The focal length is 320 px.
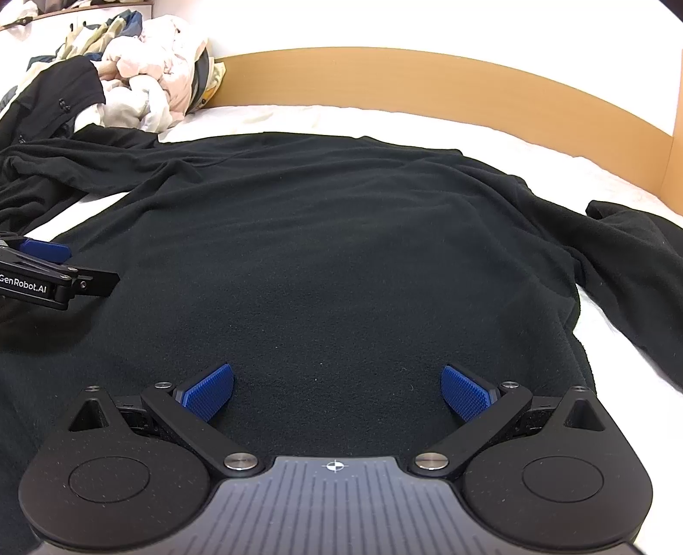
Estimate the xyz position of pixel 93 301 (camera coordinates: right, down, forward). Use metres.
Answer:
(-0.174, 0.015, 0.176)

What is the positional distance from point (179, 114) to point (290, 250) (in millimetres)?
920

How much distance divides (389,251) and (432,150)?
320 mm

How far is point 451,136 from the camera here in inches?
25.84

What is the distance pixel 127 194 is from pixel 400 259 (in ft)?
1.049

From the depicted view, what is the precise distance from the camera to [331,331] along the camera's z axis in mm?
167

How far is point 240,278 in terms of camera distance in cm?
19.5

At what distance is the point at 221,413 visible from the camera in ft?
0.410

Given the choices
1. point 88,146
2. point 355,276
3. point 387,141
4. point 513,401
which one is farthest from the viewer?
point 387,141

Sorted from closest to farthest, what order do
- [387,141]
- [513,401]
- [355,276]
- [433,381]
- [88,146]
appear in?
[513,401] → [433,381] → [355,276] → [88,146] → [387,141]

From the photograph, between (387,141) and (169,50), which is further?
(169,50)

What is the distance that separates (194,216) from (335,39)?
923 millimetres

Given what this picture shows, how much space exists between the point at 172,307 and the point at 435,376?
0.152 m

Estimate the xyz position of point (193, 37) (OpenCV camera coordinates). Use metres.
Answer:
(-0.508, -0.833, 0.790)

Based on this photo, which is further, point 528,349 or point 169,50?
point 169,50

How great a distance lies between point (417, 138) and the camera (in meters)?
0.609

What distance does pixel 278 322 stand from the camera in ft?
0.553

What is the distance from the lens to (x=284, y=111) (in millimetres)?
881

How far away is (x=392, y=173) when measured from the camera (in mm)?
375

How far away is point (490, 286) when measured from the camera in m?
0.200

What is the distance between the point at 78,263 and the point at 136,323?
0.136 m

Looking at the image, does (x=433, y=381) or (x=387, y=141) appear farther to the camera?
(x=387, y=141)

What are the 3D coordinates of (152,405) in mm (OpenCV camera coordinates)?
(-52, 35, 72)
